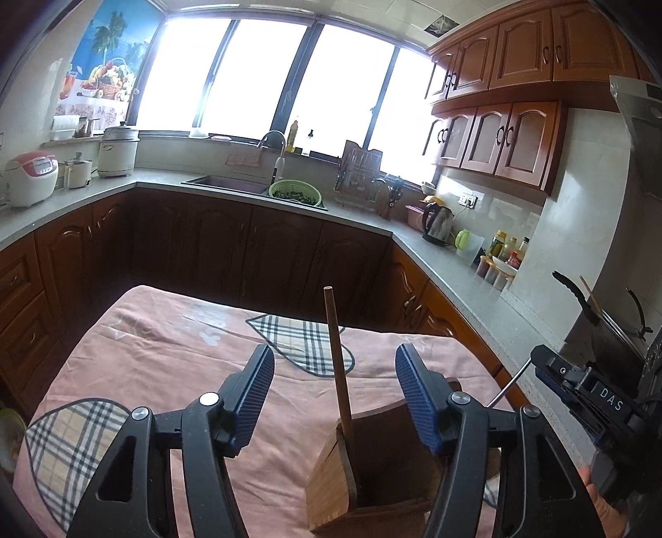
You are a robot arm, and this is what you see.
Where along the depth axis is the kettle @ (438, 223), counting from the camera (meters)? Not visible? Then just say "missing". 1.48 m
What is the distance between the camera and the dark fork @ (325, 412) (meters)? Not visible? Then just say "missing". missing
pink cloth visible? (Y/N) Y
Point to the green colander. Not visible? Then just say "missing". (296, 193)
